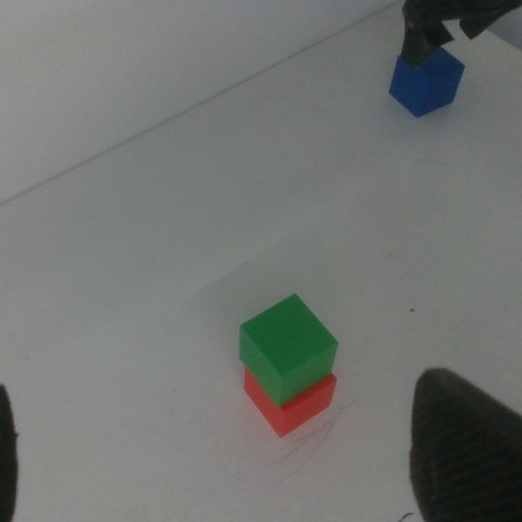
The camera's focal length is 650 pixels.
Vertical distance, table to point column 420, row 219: 0 millimetres
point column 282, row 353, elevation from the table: 112 millimetres
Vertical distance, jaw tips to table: 395 millimetres
